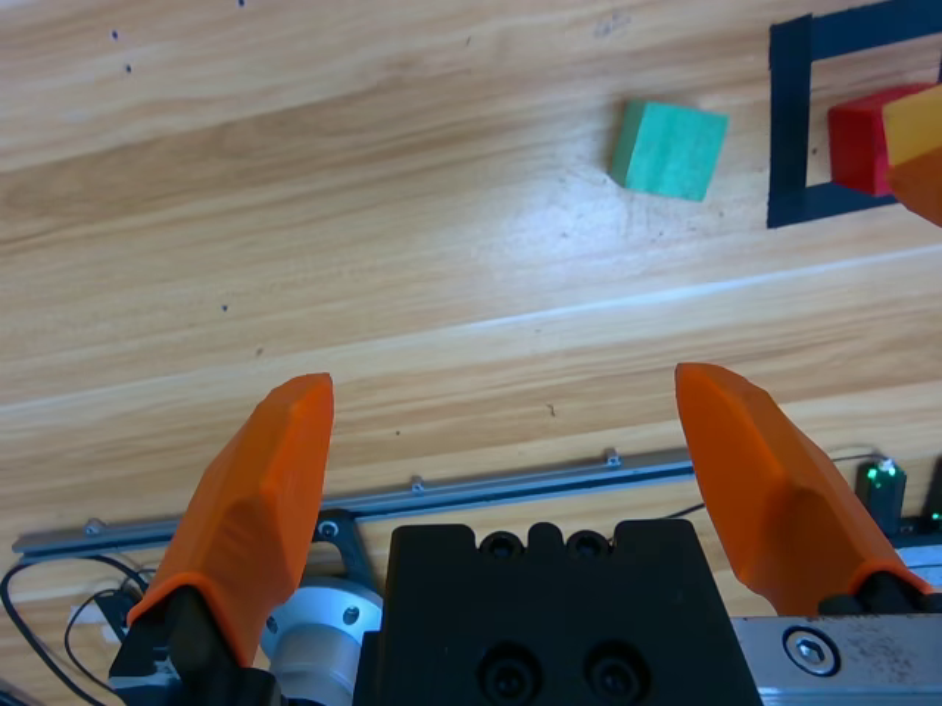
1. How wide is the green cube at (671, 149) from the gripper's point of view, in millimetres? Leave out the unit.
55
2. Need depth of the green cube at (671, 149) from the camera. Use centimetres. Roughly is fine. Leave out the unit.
27
